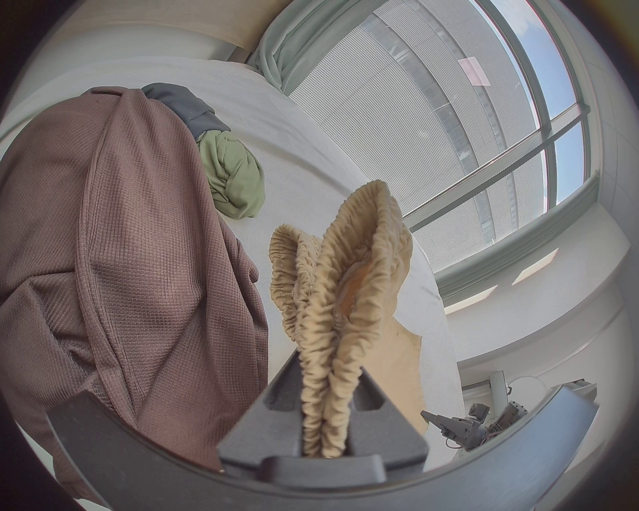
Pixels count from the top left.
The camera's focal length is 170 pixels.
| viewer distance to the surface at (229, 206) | 18.5 cm |
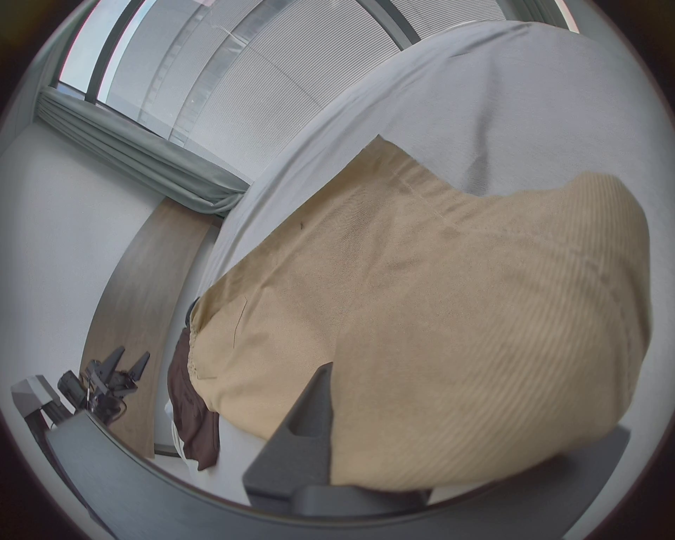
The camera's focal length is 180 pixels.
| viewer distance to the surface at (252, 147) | 95.2 cm |
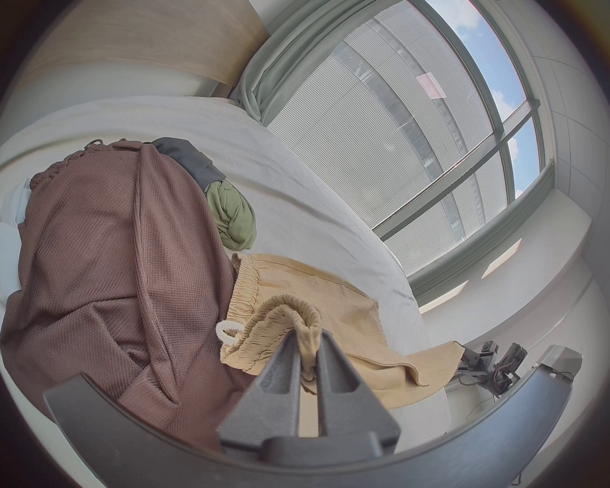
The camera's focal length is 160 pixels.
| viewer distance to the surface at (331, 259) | 47.6 cm |
